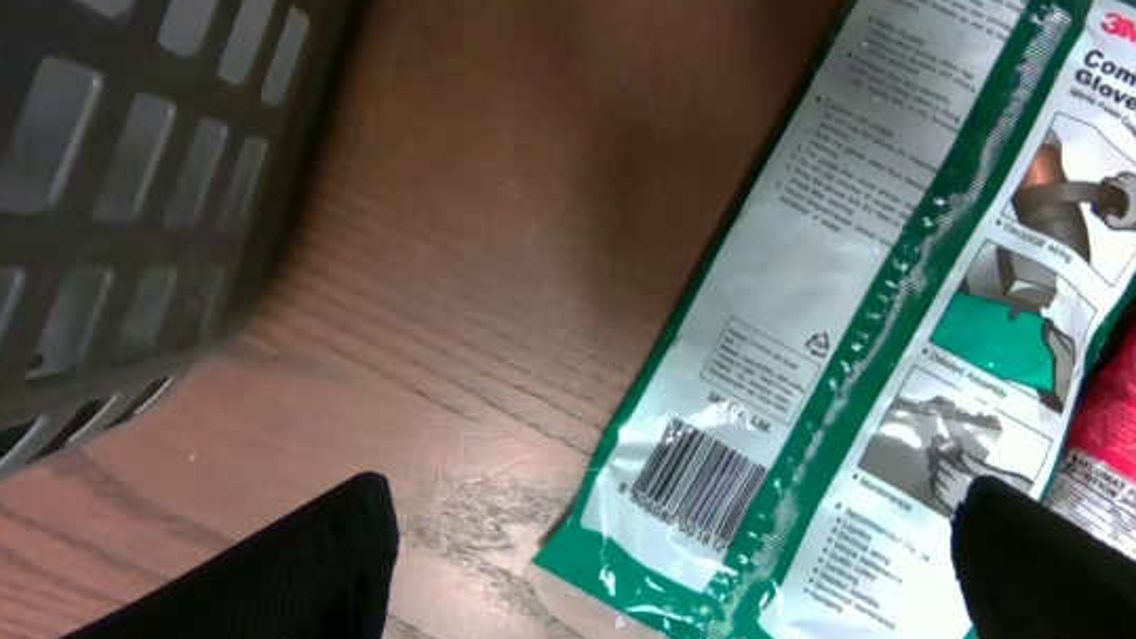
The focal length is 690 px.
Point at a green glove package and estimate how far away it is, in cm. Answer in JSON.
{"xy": [1056, 39], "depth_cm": 22.7}
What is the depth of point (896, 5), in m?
0.23
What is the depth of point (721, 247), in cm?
23.1
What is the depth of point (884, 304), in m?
0.23
